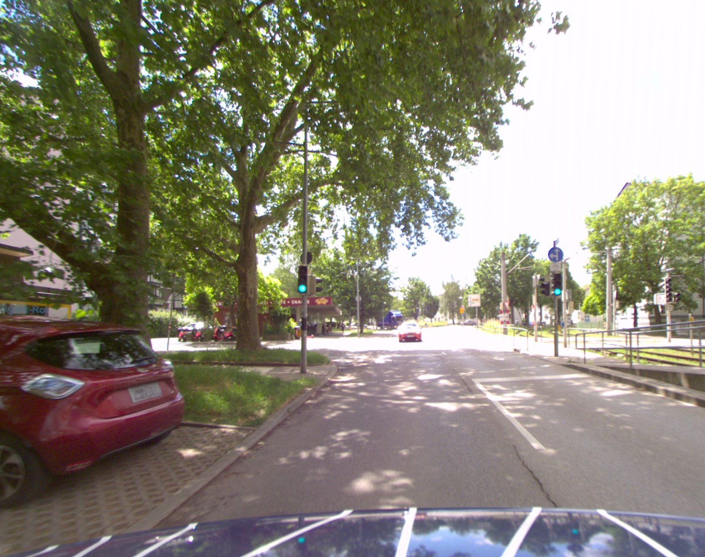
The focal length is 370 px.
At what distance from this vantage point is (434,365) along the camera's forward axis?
1309 centimetres

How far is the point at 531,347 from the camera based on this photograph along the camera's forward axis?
55.8 ft

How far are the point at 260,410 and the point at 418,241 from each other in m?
12.9

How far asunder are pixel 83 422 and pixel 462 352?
16.3 metres

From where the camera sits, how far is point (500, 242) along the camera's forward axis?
2230 inches

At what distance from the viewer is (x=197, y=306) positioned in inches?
1247

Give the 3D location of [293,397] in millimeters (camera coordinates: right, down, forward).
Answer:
(-1104, 2368, 7330)

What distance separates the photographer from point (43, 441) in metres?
3.31

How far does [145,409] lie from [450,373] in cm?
882

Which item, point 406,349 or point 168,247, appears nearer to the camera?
point 168,247

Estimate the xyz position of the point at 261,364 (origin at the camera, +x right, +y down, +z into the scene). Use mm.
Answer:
(-2925, 2913, 12752)

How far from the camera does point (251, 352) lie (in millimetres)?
13717

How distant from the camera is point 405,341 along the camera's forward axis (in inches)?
1055

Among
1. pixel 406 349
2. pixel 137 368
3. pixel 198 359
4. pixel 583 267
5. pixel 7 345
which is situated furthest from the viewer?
pixel 583 267

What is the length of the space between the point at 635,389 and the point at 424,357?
9.94 meters

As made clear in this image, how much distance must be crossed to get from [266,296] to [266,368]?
16730mm

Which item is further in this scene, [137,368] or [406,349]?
[406,349]

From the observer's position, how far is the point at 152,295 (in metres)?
6.62

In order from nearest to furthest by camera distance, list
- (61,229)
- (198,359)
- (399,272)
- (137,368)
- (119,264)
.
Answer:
1. (137,368)
2. (61,229)
3. (119,264)
4. (198,359)
5. (399,272)

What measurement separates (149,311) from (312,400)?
346 cm

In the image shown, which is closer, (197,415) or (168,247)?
(197,415)

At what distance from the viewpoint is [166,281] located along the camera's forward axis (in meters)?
7.25

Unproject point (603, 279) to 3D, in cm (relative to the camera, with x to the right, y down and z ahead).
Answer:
(2477, -3, 3264)
